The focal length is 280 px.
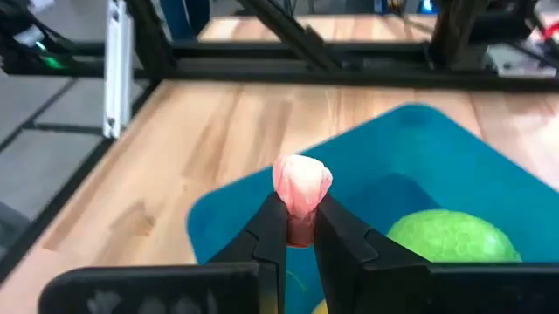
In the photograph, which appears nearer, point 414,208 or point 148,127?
point 414,208

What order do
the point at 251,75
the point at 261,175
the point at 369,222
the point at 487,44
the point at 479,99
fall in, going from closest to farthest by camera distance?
the point at 261,175 < the point at 369,222 < the point at 487,44 < the point at 479,99 < the point at 251,75

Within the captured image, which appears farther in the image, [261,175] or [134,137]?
[134,137]

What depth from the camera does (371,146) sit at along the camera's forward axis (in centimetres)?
21.1

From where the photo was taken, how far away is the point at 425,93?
30.8 cm

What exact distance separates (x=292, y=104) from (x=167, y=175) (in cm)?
15.3

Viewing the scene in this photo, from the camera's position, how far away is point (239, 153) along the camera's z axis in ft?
0.923

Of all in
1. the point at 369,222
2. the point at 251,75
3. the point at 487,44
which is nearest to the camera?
the point at 369,222

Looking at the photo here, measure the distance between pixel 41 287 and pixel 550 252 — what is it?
335mm

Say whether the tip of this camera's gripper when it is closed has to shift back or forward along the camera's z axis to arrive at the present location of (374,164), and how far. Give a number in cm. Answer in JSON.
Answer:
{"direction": "forward", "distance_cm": 11.8}

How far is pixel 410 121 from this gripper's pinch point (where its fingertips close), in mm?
139

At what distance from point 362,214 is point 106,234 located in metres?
0.211

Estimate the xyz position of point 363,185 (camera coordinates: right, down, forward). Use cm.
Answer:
(7.2, 2.5, 23.6)

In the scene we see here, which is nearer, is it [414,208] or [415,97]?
[414,208]

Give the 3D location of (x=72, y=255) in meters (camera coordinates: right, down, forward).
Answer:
(-0.166, 0.081, 0.226)

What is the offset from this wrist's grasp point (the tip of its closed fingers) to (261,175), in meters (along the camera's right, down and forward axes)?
(-0.021, -0.006, 0.070)

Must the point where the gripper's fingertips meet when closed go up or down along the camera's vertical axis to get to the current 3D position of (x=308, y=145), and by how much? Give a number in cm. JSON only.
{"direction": "up", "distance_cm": 2.8}

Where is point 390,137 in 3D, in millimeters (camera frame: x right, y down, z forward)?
(86, -14, 215)

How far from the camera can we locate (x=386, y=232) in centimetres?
21.1

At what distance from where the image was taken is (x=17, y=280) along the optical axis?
217 mm

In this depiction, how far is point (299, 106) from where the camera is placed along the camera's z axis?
0.318 metres

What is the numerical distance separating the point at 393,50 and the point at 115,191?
337mm

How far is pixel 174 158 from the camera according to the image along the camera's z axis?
0.286 metres

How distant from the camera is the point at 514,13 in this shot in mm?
253

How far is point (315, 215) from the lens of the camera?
95 millimetres

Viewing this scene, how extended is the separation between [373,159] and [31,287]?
0.915 feet

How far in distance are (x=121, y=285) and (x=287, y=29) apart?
0.987 feet
